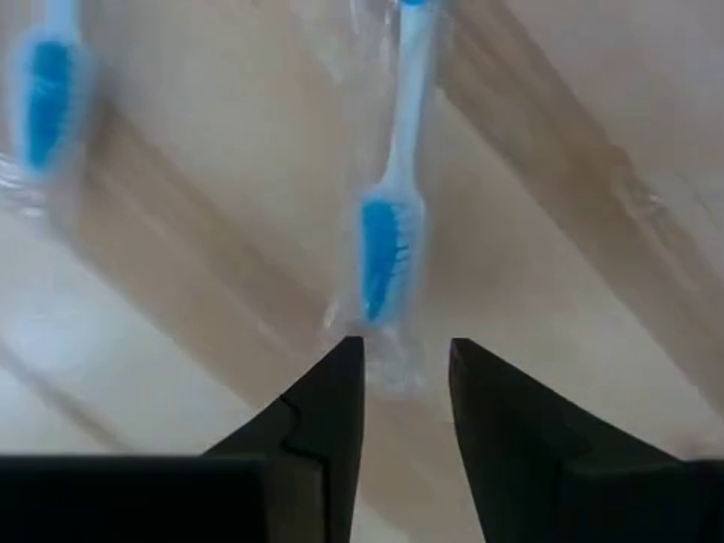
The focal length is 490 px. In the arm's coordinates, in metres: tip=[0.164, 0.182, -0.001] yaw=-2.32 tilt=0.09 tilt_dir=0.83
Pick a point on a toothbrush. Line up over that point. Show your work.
Toothbrush: at (50, 76)
Where the gripper would land: (408, 333)
Gap right in the picture ≈ -0.070 m
Gap up in the picture ≈ 0.059 m
Picture right, in the arm's axes = (cos(yaw), sin(yaw)) = (cos(-2.32), sin(-2.32)) = (-0.681, -0.732)
Picture up, in the arm's axes = (-sin(yaw), cos(yaw)) = (0.732, -0.681)
Move = gap right · picture right + gap up · picture up = -0.070 · (-0.681, -0.732) + 0.059 · (0.732, -0.681) = (0.091, 0.011) m
New position = tip + move = (0.164, 0.182) + (0.091, 0.011) = (0.255, 0.193) m
Length of the move = √(0.091² + 0.011²) = 0.092 m
Already lined up (within 0.02 m)? 0.092 ≥ 0.02, so no
